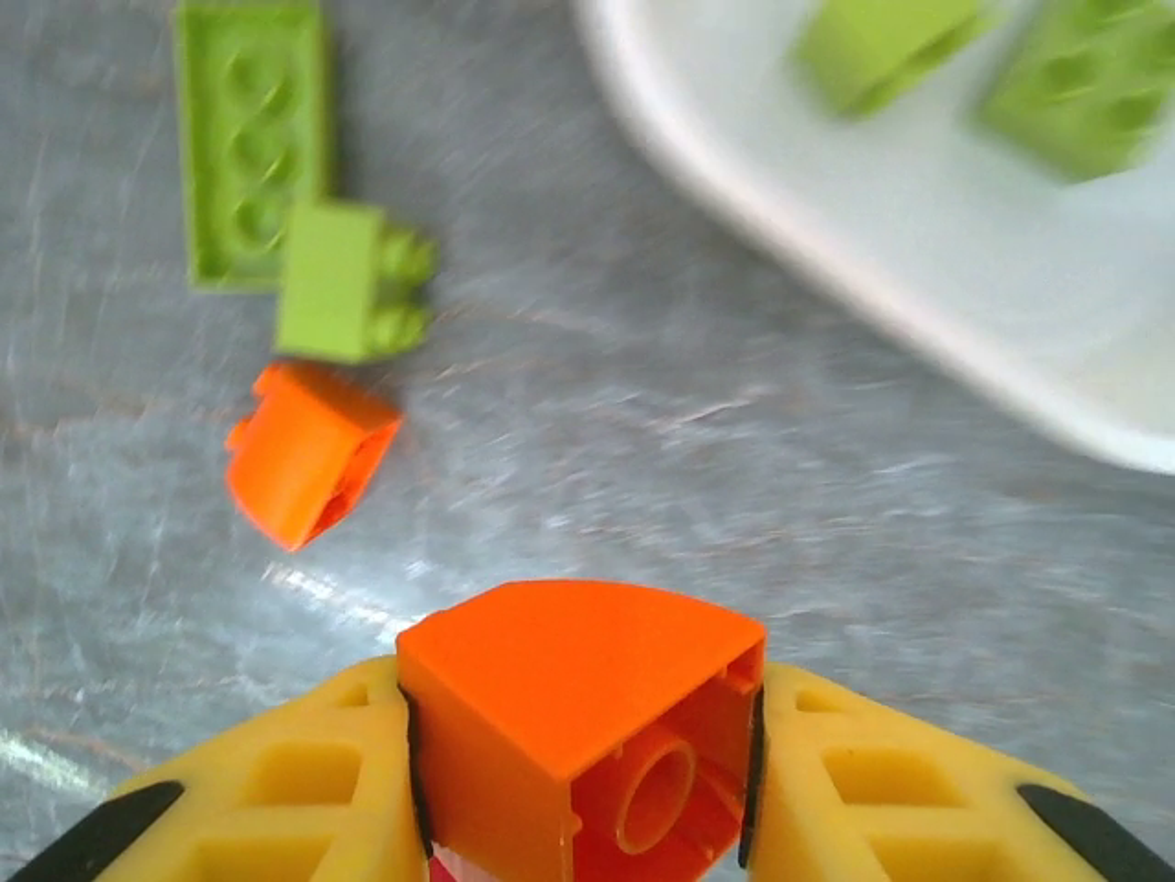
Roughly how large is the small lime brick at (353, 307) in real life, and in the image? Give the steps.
Actual size ≈ 3.3 cm
Edge pixels: (346, 363), (366, 206)
Size in pixels = √((366 − 346)² + (363 − 206)²) = 158 px
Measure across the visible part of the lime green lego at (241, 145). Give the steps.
Actual size ≈ 3.3 cm
Edge pixels: (187, 147), (331, 142)
Size in pixels = √((331 − 187)² + (147 − 142)²) = 144 px
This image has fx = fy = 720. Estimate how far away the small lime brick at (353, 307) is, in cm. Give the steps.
Distance from the camera = focal length × actual size ÷ size in pixels = 720 × 3.3 ÷ 158 = 15.0 cm
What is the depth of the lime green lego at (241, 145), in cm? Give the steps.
Distance from the camera = focal length × actual size ÷ size in pixels = 720 × 3.3 ÷ 144 = 16.5 cm
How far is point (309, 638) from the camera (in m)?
0.198
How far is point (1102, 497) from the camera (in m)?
0.183
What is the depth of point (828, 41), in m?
0.138
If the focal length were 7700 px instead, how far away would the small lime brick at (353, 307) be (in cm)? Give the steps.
Distance from the camera = focal length × actual size ÷ size in pixels = 7700 × 3.3 ÷ 158 = 160.8 cm
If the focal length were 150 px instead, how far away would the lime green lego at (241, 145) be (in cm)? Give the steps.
Distance from the camera = focal length × actual size ÷ size in pixels = 150 × 3.3 ÷ 144 = 3.4 cm
